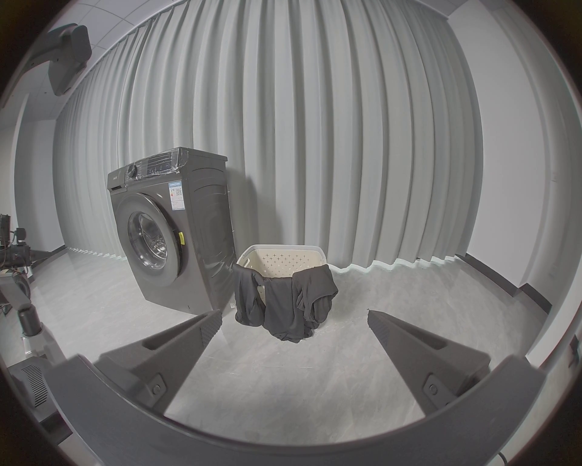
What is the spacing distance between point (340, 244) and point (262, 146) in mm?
859

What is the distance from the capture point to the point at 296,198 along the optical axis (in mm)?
1017

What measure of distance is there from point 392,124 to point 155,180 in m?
1.436

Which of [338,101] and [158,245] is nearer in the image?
[158,245]

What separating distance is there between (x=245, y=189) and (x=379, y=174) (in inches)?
36.55

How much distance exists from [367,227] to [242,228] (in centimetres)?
91.6

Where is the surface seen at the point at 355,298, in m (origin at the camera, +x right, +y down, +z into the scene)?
(0.390, 0.404, 0.884)

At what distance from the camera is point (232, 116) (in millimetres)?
858

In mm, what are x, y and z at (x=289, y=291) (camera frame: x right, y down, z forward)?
(-9, 223, 583)

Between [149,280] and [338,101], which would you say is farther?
[338,101]

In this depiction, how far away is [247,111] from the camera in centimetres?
87.6

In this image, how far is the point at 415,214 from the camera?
3.461 ft

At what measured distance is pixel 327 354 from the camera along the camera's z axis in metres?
0.563

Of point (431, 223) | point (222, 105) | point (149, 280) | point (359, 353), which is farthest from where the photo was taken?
point (431, 223)

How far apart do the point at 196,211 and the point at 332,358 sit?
84.1 centimetres

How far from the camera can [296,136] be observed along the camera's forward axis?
2.896 feet

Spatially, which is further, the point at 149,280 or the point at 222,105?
the point at 222,105

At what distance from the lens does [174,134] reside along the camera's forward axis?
35.12 inches

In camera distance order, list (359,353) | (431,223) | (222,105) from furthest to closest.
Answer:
1. (431,223)
2. (222,105)
3. (359,353)

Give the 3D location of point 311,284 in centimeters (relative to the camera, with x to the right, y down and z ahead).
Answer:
(7.1, 18.6, 55.6)

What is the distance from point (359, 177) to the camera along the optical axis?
0.991 m

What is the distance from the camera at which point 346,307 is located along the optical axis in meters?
0.821

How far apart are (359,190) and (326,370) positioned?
105.9 cm
